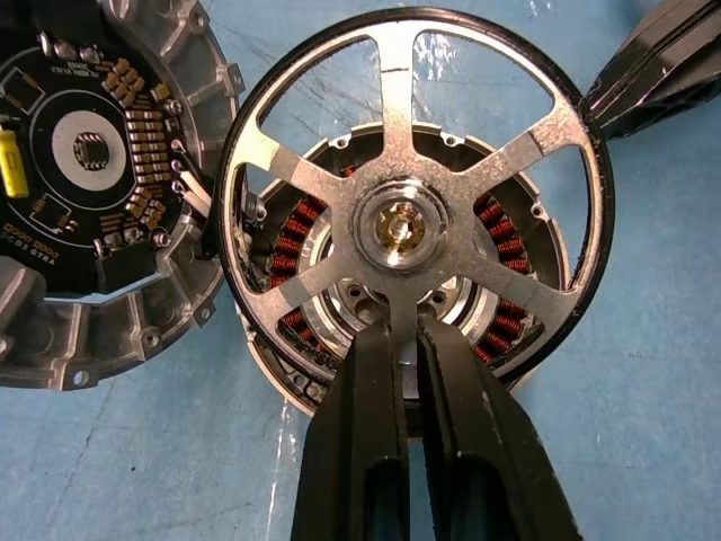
<question>Is the surface at (153, 141) nearer to the camera than the surface at (50, 521), or the other way round? Tell me briefly.</question>
<answer>the surface at (153, 141)</answer>
<question>Looking at this photo, what's the depth of the surface at (74, 189)? Use centimeters. Answer in a sentence.</question>
<answer>I'd estimate 9.6 centimetres.</answer>
<question>i need the depth for the surface at (641, 284)
Use centimeters. Answer in a sentence.</question>
<answer>It's about 15.0 centimetres away.</answer>
<question>The surface at (187, 27) further away than the surface at (610, 30)? Yes or no?</question>
<answer>No</answer>
